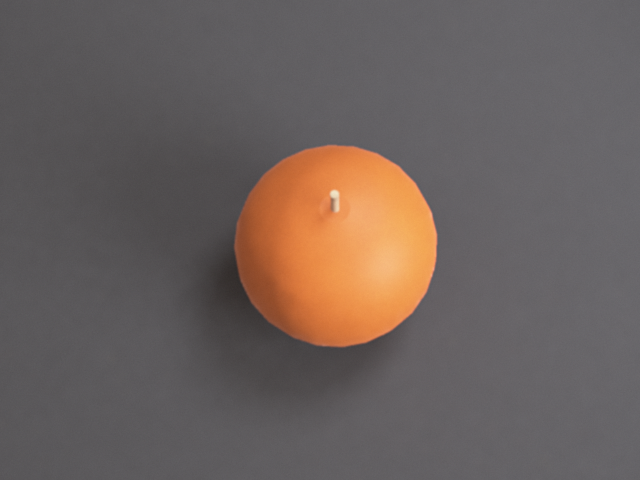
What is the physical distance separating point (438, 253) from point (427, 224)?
44 millimetres

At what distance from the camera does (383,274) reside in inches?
14.38

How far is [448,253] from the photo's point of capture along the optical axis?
1.382 feet

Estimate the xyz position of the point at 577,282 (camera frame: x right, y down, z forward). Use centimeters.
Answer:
(8.6, 1.4, 41.6)

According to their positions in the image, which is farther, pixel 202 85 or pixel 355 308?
pixel 202 85

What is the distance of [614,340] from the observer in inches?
16.08

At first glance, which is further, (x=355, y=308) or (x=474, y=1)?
(x=474, y=1)

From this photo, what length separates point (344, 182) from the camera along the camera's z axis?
36.9 centimetres

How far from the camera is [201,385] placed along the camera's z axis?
40.5 centimetres

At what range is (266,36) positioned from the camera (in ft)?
1.49

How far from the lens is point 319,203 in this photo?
0.37 meters

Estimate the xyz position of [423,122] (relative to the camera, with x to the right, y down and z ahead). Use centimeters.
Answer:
(3.6, -4.1, 44.0)

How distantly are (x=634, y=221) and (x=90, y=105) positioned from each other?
194 mm

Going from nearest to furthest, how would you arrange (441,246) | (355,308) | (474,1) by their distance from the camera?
1. (355,308)
2. (441,246)
3. (474,1)

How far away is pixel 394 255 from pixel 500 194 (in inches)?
3.05

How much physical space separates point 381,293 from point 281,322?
0.03 meters

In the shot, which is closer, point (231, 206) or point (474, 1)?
point (231, 206)

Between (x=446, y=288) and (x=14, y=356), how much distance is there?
0.473 feet

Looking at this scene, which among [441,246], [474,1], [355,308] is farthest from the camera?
[474,1]

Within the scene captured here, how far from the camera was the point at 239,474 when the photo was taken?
0.39m

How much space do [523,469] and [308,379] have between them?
74 millimetres

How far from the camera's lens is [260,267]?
0.37 meters

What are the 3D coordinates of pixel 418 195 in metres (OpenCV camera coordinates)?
(0.030, -0.014, 0.382)
